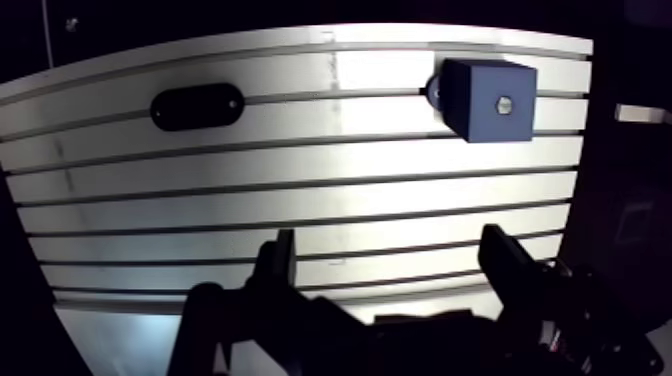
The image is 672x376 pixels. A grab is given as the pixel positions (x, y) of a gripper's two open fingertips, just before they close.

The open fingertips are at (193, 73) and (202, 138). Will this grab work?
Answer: Yes

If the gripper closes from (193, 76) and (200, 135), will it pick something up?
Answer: Yes

